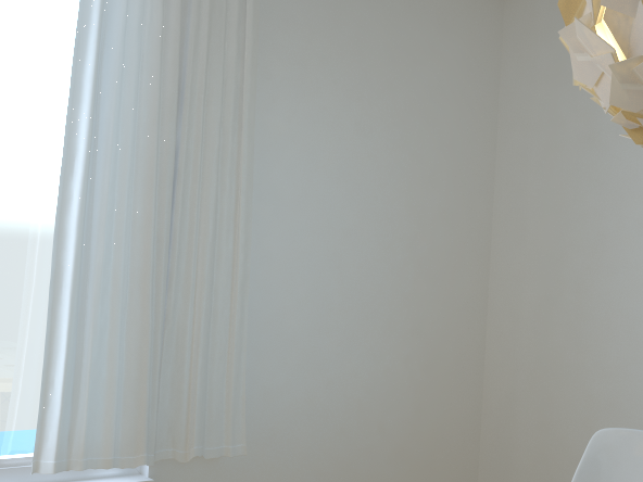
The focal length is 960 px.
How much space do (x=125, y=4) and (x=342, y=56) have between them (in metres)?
1.01

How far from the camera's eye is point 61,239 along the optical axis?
337 centimetres

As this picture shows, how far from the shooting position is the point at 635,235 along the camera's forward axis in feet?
12.9

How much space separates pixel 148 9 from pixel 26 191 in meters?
0.77

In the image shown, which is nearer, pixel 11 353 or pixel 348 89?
pixel 11 353

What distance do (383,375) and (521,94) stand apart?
1.48m

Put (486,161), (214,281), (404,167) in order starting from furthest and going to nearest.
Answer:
(486,161), (404,167), (214,281)

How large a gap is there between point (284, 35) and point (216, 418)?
5.02ft

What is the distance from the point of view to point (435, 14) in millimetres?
4370

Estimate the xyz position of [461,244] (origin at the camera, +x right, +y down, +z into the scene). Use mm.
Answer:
(657, 18, 4491)

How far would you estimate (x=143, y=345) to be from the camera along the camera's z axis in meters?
3.44

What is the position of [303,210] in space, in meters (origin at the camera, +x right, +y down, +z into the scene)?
(-0.07, -0.13, 3.97)

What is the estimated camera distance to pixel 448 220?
444cm

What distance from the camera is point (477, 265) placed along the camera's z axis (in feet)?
15.0

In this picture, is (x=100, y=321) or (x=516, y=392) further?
(x=516, y=392)

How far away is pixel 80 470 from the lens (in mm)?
3319

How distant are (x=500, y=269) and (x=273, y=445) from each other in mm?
1398

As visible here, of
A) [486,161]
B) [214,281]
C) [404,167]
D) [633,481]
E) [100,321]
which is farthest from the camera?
[486,161]

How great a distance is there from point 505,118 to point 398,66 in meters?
0.67

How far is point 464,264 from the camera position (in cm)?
451

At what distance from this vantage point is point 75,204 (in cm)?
335

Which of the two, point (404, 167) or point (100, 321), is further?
point (404, 167)

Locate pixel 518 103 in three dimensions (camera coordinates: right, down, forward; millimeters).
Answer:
(942, -657, 4516)
